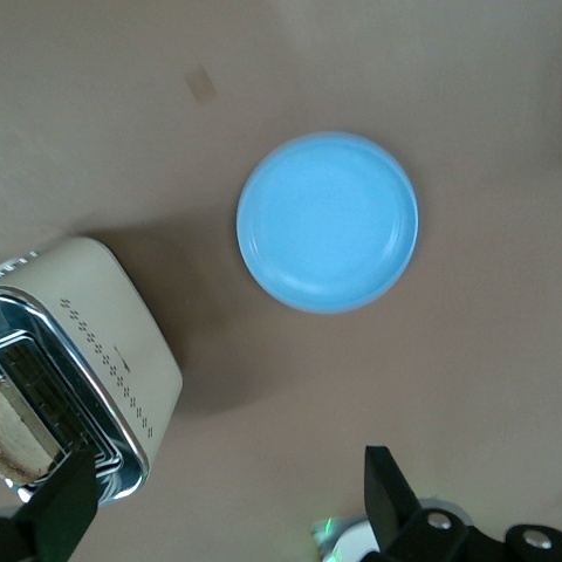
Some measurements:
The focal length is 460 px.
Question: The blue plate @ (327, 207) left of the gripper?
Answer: No

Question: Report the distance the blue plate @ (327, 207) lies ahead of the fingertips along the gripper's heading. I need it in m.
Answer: 0.359 m

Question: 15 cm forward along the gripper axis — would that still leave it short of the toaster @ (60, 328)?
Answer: Yes

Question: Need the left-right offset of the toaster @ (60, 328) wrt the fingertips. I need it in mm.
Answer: Left by 168 mm

